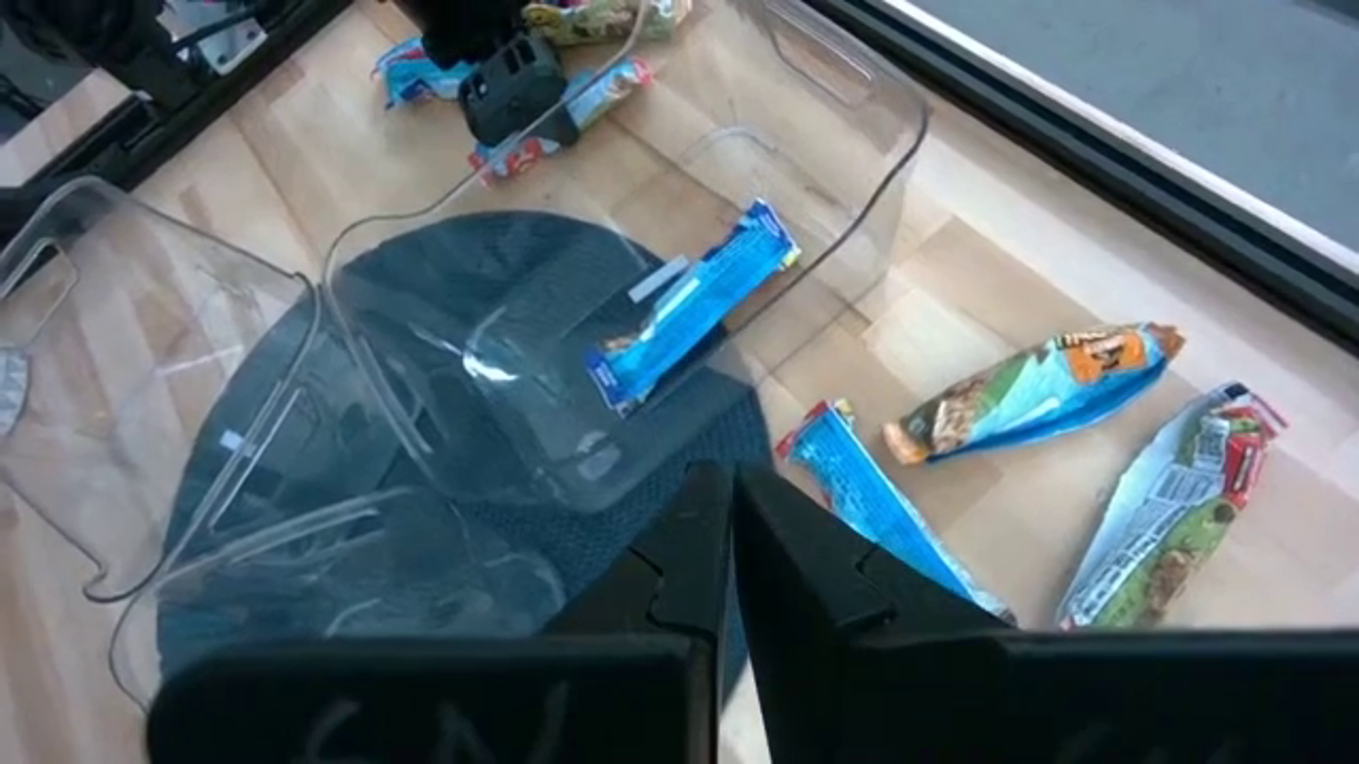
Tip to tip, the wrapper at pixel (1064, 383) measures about 5 in.
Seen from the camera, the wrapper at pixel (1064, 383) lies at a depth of 12 in.
